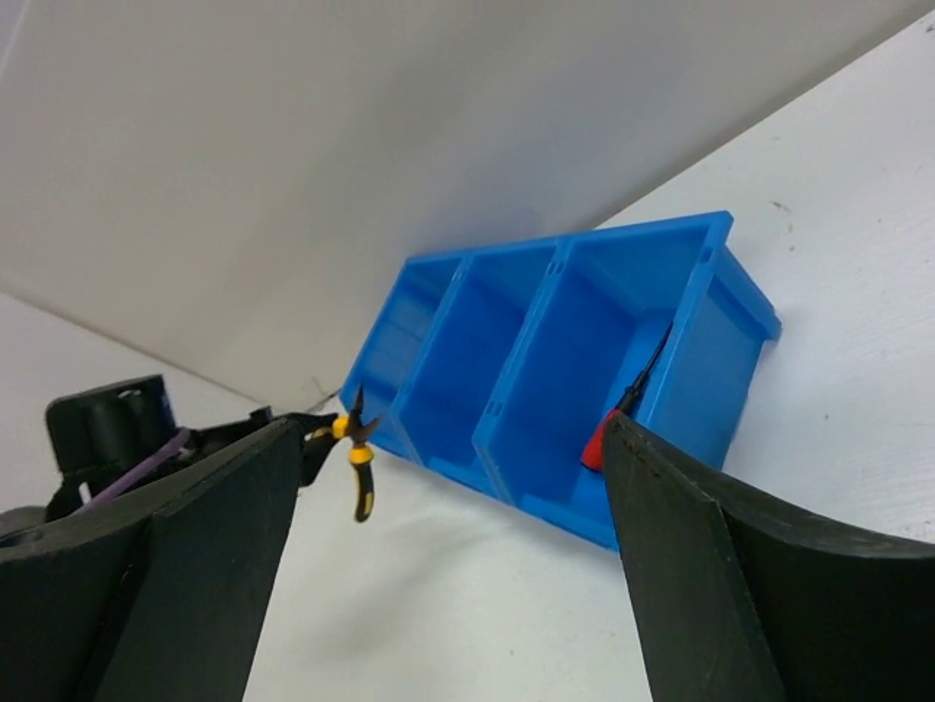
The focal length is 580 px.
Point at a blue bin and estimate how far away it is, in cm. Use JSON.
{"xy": [531, 335], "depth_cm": 47.9}
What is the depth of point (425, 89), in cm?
56.9
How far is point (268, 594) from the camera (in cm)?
12.7
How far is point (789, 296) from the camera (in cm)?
44.4
